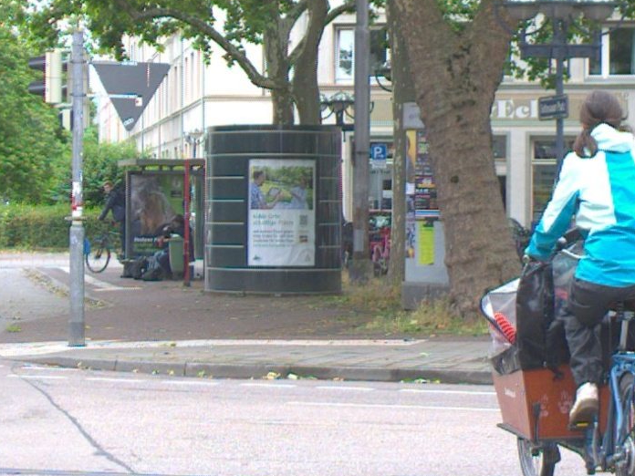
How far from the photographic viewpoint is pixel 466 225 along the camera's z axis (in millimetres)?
41135

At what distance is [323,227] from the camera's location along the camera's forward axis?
165ft

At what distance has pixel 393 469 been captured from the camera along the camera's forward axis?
1580 cm

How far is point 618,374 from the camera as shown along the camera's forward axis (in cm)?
1262
